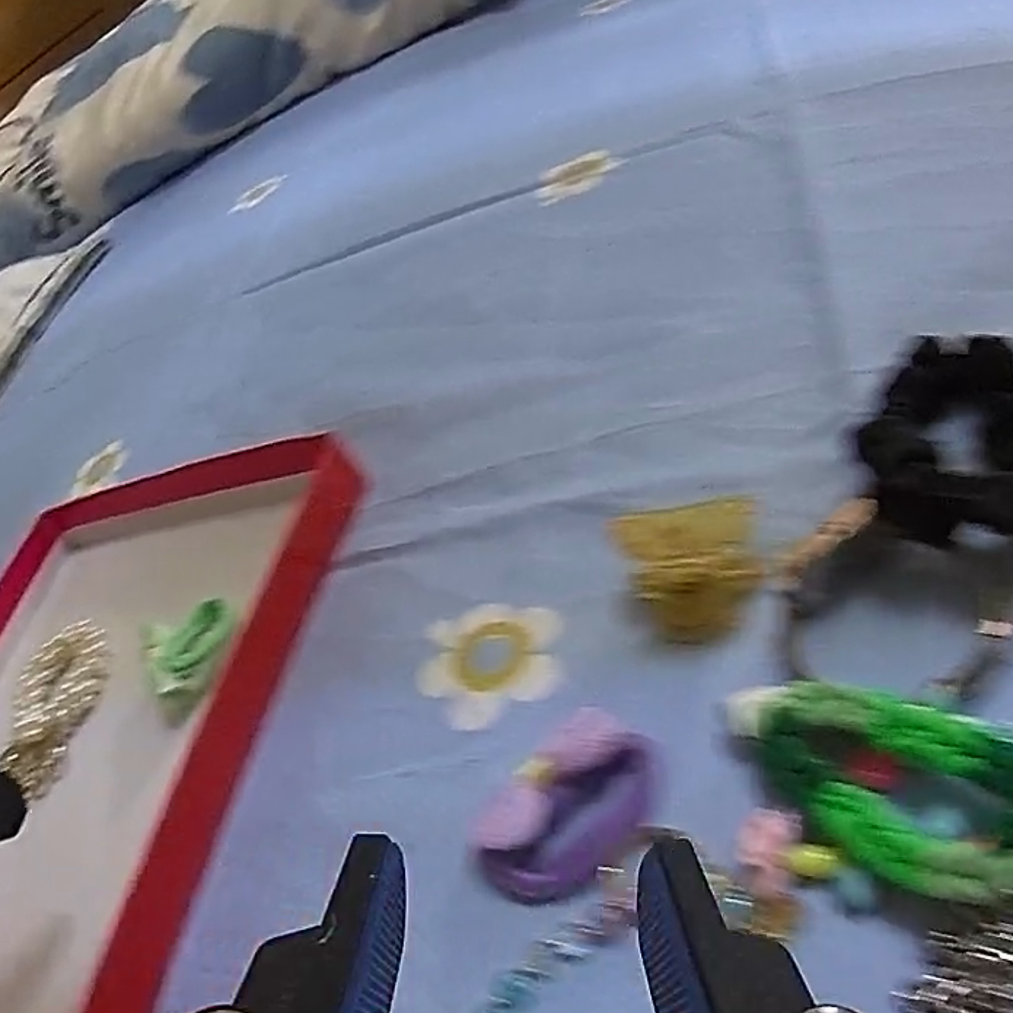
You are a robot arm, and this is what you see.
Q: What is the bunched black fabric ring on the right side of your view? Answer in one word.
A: Scrunchie
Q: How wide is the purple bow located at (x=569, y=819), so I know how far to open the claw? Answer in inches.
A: 1.3in
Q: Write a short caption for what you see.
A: Colourful hair accessories and trinkets lie on a blue flower-patterned sheet beside a shallow red-rimmed box.
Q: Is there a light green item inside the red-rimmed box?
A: Yes, a light green item is lying inside the red-rimmed box.
